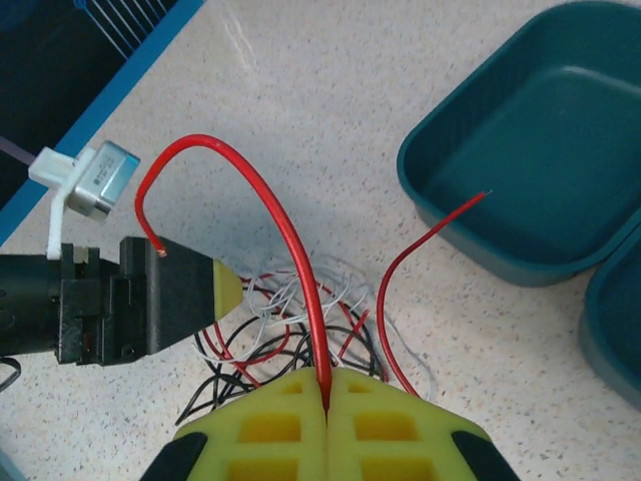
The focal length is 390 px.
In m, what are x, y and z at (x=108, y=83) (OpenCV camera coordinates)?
(-0.336, -0.253, 0.612)

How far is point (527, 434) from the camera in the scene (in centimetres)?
26.3

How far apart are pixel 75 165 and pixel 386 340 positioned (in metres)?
0.241

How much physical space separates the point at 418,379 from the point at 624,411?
0.132m

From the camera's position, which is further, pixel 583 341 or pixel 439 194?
pixel 439 194

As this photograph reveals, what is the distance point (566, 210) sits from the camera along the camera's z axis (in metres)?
0.319

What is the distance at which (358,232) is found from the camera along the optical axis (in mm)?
365

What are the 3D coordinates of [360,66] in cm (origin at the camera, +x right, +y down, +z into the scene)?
(4.5, -21.0, 46.1)

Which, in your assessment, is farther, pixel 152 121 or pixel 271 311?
pixel 152 121

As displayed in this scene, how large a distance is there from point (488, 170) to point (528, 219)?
58 mm

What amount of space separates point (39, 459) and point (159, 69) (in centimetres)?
50.4

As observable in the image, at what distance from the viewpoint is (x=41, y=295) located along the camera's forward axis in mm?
202

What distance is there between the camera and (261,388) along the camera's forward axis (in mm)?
80

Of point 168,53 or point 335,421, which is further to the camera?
point 168,53

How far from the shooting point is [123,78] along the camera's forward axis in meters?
0.607

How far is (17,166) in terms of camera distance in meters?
0.546

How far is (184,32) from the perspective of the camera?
0.600m
